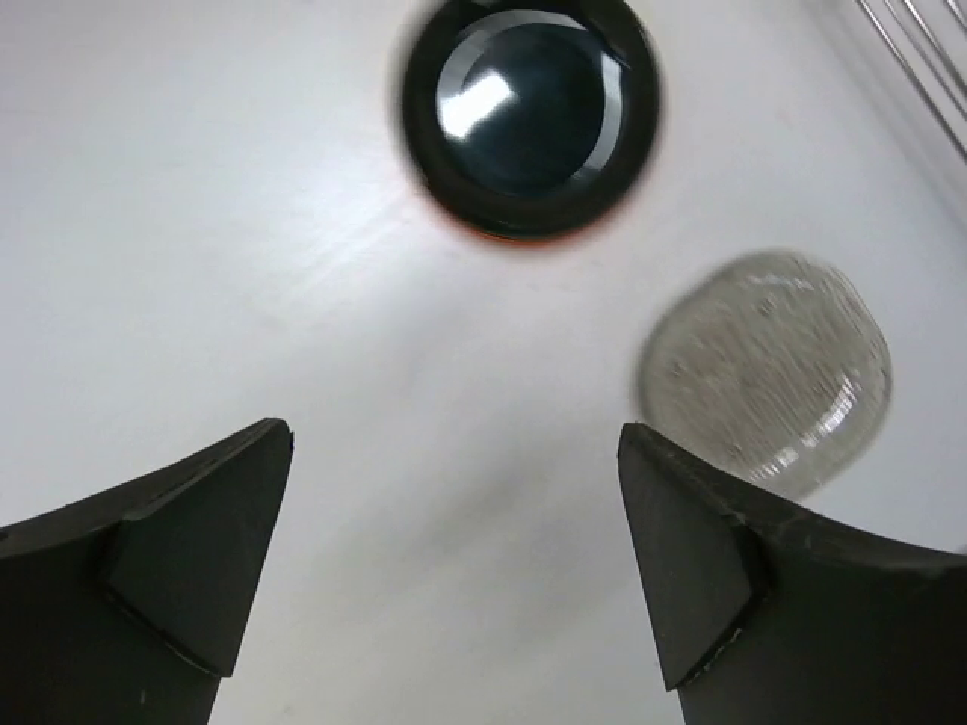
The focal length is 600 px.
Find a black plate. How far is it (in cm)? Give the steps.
Location: (532, 98)
Endpoints: (402, 119), (658, 119)
Size in pixels = 658 − 402 = 256 px
Physical size ≈ 14.0 cm
Depth = focal length × physical size / size in pixels = 600 × 14.0 / 256 = 32.8 cm
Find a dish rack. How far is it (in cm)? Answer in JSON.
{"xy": [925, 30], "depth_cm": 34.6}
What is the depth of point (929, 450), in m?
0.375
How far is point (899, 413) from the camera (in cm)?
37.2
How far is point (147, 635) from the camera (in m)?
0.088
